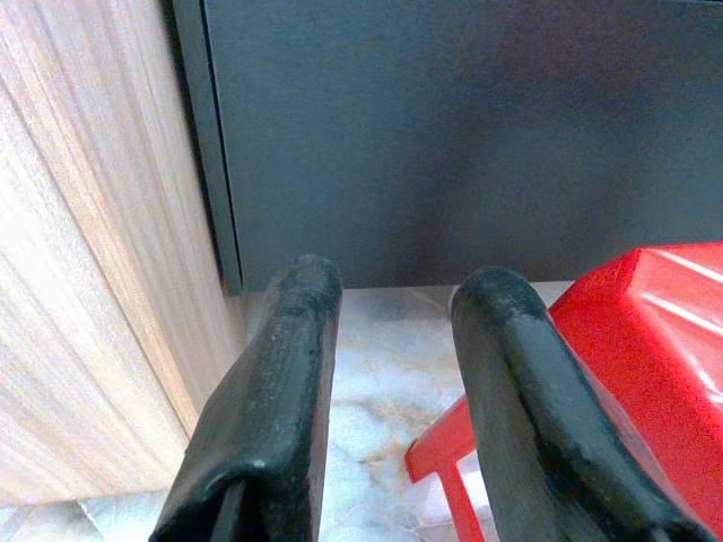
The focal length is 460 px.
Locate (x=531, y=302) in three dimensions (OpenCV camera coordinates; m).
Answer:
(0.030, 0.005, 0.082)

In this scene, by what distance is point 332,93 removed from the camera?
13.87 inches

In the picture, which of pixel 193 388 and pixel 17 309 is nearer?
pixel 17 309

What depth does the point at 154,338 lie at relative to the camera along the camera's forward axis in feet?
0.931

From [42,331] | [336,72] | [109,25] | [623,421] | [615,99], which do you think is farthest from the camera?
[615,99]

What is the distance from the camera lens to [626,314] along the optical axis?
0.866 feet

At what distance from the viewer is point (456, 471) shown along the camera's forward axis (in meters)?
0.487

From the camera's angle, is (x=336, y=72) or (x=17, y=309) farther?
(x=336, y=72)

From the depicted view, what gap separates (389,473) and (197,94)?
20.32 inches

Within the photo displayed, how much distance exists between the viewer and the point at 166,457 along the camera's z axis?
419mm

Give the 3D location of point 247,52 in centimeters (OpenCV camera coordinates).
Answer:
(-8.0, -15.5, 32.2)

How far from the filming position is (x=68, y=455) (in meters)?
0.388

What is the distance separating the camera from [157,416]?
0.354 meters

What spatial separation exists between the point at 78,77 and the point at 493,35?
276mm

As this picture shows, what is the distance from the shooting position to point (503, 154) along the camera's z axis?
41.7 centimetres

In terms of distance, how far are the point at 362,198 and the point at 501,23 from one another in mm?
184

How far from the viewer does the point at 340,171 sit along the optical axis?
16.07 inches

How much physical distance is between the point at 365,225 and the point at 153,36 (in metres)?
0.245

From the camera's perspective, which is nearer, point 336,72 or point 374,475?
point 336,72

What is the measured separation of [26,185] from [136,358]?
0.139 meters

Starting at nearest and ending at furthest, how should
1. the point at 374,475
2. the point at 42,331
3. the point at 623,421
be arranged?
the point at 623,421 < the point at 42,331 < the point at 374,475

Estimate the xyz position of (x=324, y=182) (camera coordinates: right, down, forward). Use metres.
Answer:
(-0.034, -0.082, 0.416)

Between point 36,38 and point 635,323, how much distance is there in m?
0.309
